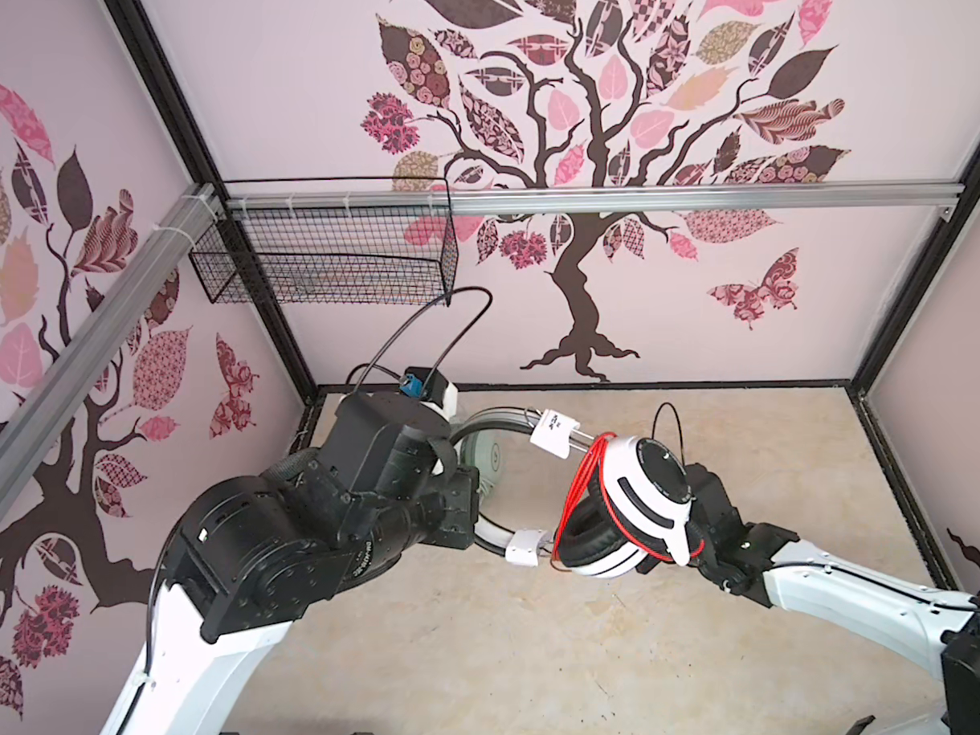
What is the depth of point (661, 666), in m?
0.868
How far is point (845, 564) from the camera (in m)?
0.563
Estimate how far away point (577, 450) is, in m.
0.487
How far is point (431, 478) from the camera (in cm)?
48.2
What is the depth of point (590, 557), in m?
0.495
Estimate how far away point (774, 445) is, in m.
1.147
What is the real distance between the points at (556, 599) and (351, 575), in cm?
58.3
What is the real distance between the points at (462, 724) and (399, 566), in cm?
46.5
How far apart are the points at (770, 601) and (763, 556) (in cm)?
5.0
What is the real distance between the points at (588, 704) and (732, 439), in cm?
58.0
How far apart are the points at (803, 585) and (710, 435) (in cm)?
61.5
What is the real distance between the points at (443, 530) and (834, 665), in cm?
67.3
